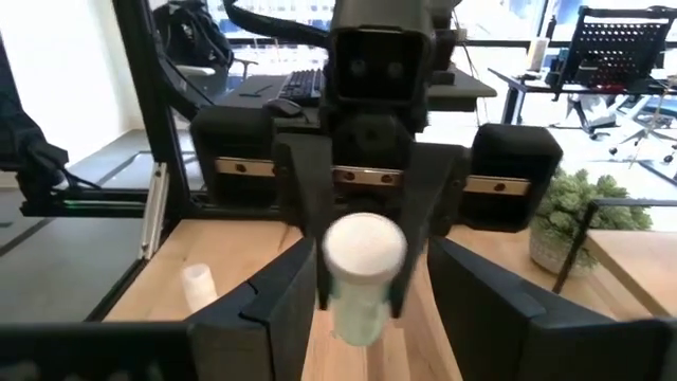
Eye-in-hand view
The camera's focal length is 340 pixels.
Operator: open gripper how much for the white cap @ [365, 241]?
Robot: 0.028 m.
